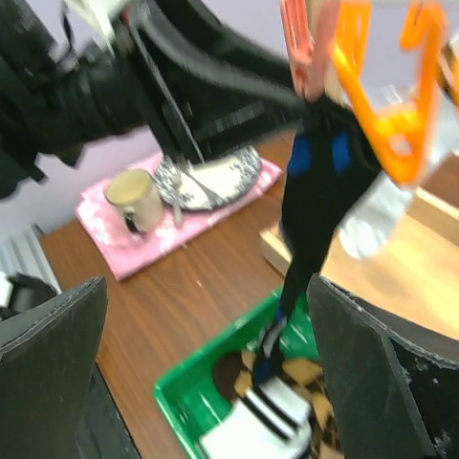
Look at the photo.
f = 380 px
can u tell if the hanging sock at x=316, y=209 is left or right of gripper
Right.

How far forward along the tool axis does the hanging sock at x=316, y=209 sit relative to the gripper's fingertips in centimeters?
Roughly 11.8 centimetres.

